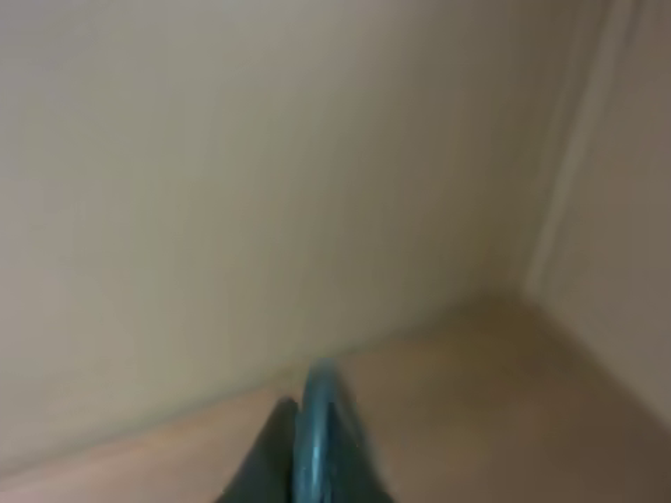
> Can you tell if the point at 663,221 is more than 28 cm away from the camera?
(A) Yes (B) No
A
